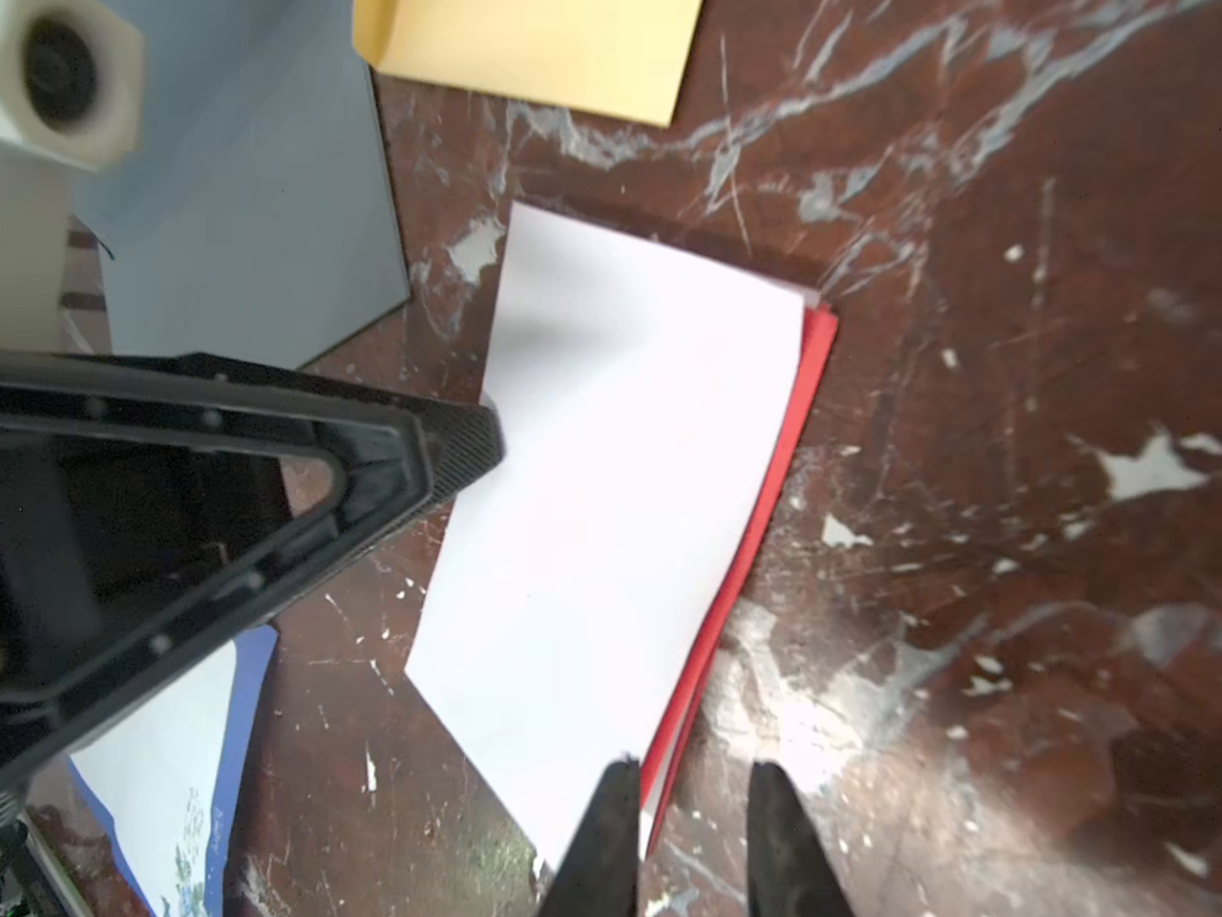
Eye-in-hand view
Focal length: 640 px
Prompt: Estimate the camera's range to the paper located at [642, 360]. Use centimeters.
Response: Roughly 14.3 centimeters.

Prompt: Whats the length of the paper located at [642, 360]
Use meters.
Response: I'd say 0.140 meters.

